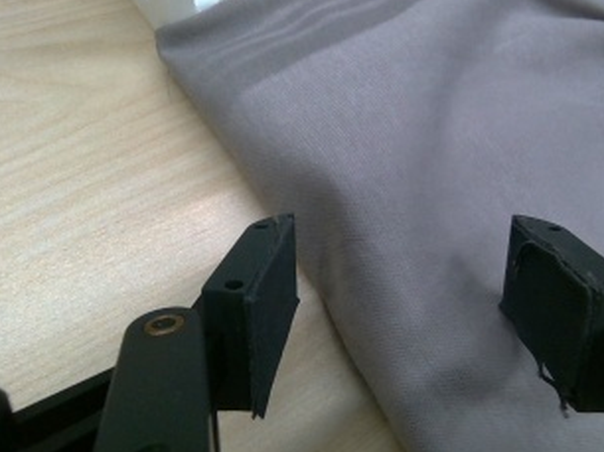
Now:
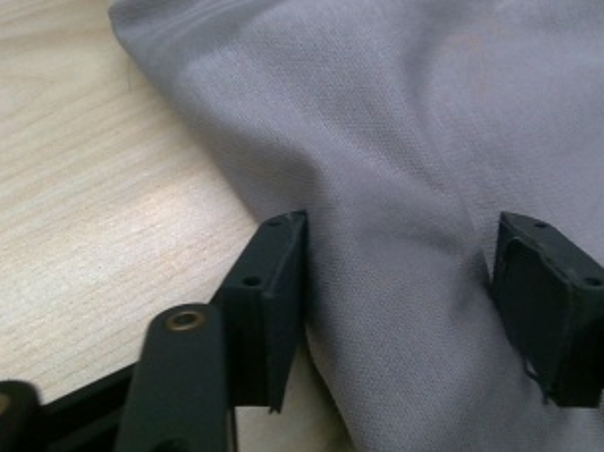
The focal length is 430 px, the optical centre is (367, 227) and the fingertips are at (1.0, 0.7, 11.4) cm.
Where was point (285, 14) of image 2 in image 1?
[327, 52]
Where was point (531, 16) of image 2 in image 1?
[524, 59]
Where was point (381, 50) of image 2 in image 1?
[410, 86]
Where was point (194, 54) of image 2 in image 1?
[246, 82]
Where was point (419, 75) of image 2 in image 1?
[443, 108]
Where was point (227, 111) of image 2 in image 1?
[273, 135]
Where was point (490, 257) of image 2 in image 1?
[501, 261]
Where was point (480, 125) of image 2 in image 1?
[496, 150]
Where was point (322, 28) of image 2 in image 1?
[360, 65]
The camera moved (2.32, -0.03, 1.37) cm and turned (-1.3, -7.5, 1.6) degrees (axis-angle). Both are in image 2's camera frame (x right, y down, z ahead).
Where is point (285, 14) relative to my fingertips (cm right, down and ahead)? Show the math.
In image 1: (327, 52)
Lens distortion: small
Without the rotation = (327, 52) rotated by (1.3, 7.5, -1.6) degrees = (378, 42)
Disparity in x = 378 − 285 = 93 px
Pixels from centre = 378 − 367 = 11 px
Depth = (focal length × move right − pixels from centre × move ahead) ÷ disparity = (430 × 2.32 − 11 × 1.37) ÷ 93 = (997.6 − 15.07) ÷ 93 = 982.53 ÷ 93 = 10.6 cm
Right of the camera = (x − centre x) × depth ÷ focal length = (285 − 367) × 10.6 ÷ 430 = -2.0 cm
Down from the camera = (y − centre y) × depth ÷ focal length = (14 − 227) × 10.6 ÷ 430 = -5.3 cm
Offset = (right, down, depth) − fingertips = (-2.0, -5.3, 10.6) − (1.0, 0.7, 11.4) = (-3.0, -6.0, -0.8) cm
Between the fingers? no
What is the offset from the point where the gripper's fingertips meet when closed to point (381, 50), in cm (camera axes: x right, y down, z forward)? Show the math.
In image 1: (410, 86)
Lens distortion: small
Without the rotation = (410, 86) rotated by (1.3, 7.5, -1.6) degrees = (464, 70)
Disparity in x = 464 − 381 = 83 px
Pixels from centre = 464 − 367 = 97 px
Depth = (focal length × move right − pixels from centre × move ahead) ÷ disparity = (430 × 2.32 − 97 × 1.37) ÷ 83 = (997.6 − 132.89) ÷ 83 = 864.71 ÷ 83 = 10.4 cm
Right of the camera = (x − centre x) × depth ÷ focal length = (381 − 367) × 10.4 ÷ 430 = 0.3 cm
Down from the camera = (y − centre y) × depth ÷ focal length = (50 − 227) × 10.4 ÷ 430 = -4.3 cm
Offset = (right, down, depth) − fingertips = (0.3, -4.3, 10.4) − (1.0, 0.7, 11.4) = (-0.7, -5.0, -1.0) cm
Between the fingers? no
